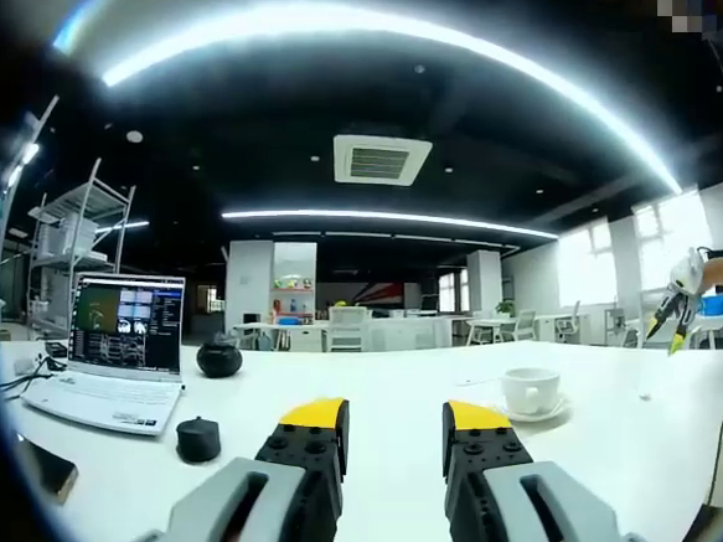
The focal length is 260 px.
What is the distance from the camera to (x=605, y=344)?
9.967 ft

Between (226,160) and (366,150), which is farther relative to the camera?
(226,160)

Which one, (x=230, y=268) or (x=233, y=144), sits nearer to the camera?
(x=233, y=144)

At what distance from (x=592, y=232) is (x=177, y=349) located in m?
5.98

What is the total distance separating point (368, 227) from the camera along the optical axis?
5.08 m

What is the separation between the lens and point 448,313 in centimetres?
551.0

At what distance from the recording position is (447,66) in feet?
4.76

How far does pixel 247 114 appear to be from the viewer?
1945mm

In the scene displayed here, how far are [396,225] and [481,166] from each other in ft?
7.73

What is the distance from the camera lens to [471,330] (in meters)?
4.31

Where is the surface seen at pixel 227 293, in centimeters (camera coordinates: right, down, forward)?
(-293.1, 45.0, 517.0)

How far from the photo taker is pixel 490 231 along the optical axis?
493.6 cm

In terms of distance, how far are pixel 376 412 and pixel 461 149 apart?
276.5 centimetres

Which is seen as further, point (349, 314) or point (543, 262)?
point (543, 262)

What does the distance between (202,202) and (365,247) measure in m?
3.45

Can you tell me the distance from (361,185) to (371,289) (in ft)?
8.64

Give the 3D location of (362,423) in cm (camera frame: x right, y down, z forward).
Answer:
(-0.3, 24.3, 36.9)

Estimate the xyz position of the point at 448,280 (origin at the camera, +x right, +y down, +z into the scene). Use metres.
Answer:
(1.949, 0.218, 5.672)

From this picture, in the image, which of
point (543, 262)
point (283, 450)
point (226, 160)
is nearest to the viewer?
point (283, 450)

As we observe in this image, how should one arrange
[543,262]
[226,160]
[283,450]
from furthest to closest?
[543,262] > [226,160] > [283,450]

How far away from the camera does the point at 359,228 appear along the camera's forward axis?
514.9cm

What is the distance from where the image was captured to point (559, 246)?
4574 millimetres

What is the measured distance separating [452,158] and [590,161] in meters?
1.85
